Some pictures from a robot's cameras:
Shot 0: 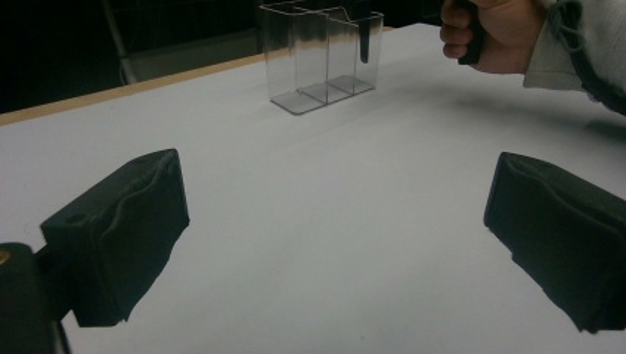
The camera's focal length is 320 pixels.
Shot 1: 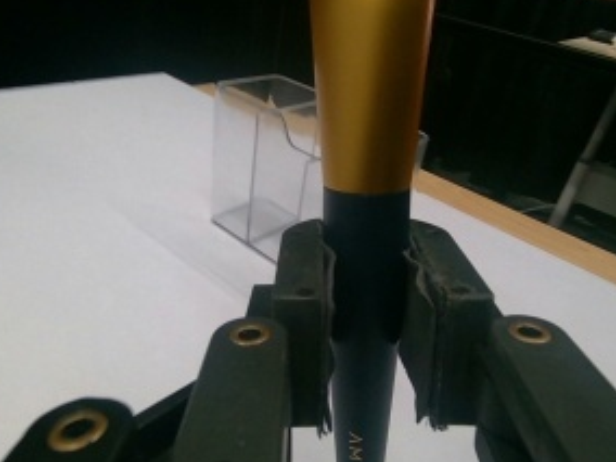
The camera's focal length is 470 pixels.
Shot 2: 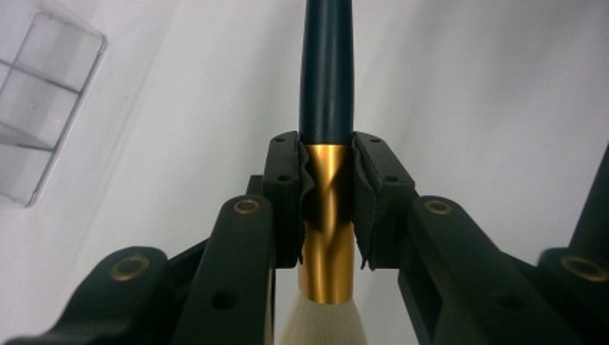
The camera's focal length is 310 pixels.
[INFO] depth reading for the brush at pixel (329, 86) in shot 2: 101 millimetres
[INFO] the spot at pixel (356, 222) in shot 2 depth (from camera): 98 millimetres
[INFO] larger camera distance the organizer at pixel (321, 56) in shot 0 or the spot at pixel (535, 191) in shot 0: the organizer at pixel (321, 56) in shot 0
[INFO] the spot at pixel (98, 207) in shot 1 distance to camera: 345 millimetres
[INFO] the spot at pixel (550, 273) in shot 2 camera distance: 60 millimetres
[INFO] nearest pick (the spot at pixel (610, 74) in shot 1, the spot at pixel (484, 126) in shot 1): the spot at pixel (610, 74) in shot 1
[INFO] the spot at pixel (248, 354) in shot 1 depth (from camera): 65 millimetres
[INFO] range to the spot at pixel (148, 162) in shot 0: 79 millimetres
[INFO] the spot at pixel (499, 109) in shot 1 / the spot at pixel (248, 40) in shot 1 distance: 1132 millimetres
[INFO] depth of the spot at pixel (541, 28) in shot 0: 296 millimetres
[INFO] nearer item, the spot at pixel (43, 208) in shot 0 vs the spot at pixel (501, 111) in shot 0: the spot at pixel (43, 208) in shot 0
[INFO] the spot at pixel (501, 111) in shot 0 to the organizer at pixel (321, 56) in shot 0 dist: 211 millimetres
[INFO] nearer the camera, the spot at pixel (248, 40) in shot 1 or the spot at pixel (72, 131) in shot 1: the spot at pixel (72, 131) in shot 1
